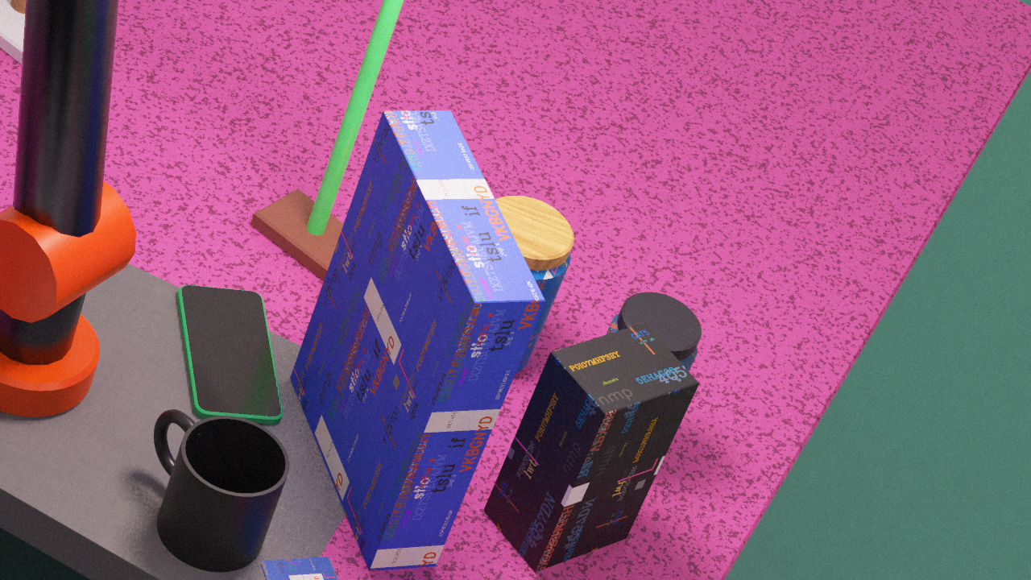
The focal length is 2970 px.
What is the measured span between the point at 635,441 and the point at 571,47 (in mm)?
657

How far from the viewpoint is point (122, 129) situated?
8.032 ft

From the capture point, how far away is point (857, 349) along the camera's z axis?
2524 mm

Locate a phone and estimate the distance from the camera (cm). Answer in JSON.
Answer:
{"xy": [229, 354], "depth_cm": 227.5}

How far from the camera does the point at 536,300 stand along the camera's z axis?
6.598ft

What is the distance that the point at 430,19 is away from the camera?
2.69m

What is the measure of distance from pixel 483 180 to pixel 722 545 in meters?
0.39

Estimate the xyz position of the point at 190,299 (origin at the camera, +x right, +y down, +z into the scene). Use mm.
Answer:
(-252, 7, 2307)

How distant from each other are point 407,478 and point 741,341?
1.569 ft

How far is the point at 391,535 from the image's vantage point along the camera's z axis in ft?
7.02

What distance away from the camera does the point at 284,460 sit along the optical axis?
2.11 m

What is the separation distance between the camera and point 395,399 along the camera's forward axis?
6.922 feet

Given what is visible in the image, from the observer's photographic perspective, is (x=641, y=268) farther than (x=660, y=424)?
Yes

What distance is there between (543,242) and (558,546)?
0.24 meters

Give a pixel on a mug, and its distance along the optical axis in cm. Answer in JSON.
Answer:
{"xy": [218, 489], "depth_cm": 206.4}

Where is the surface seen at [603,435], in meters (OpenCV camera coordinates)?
(0.063, 0.104, 2.125)

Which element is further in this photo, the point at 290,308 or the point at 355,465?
the point at 290,308

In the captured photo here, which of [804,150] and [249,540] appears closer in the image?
[249,540]

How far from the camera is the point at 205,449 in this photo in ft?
7.00
